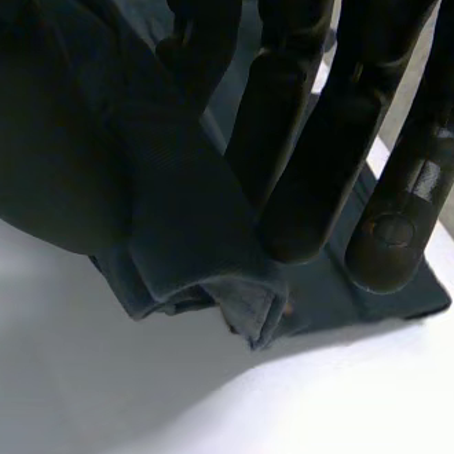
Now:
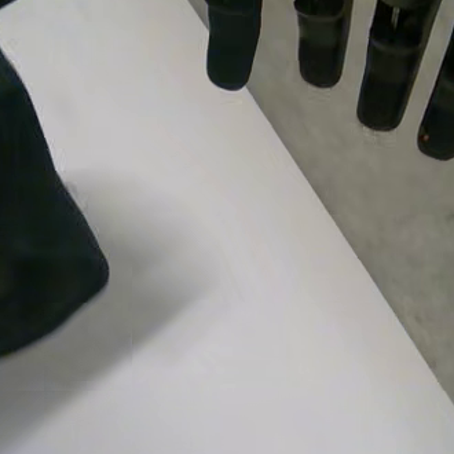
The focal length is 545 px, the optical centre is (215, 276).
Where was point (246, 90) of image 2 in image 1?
[442, 225]
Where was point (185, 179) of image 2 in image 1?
[408, 342]
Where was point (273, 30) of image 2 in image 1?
out of view
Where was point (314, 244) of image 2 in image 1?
out of view
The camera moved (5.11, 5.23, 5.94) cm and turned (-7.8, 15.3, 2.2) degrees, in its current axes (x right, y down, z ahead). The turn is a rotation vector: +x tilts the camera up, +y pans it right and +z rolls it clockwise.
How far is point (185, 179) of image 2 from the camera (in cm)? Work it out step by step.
In image 1: (408, 342)
Lens distortion: small
With the camera's turn undone = (408, 342) rotated by (7.8, -15.3, -2.2) degrees = (255, 261)
Parallax in y = 261 - 179 = 82 px
Pixels from centre = 261 - 276 = -15 px
Depth = (focal length * move down - pixels from centre * move ahead) / parallax = (545 * 5.23 - (-15) * 5.94) / 82 = (2850.35 - (-89.1)) / 82 = 2939.45 / 82 = 35.8 cm
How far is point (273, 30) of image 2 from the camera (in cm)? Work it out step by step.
In image 1: out of view, so can't triangulate
Depth by eye ~ 57.2 cm
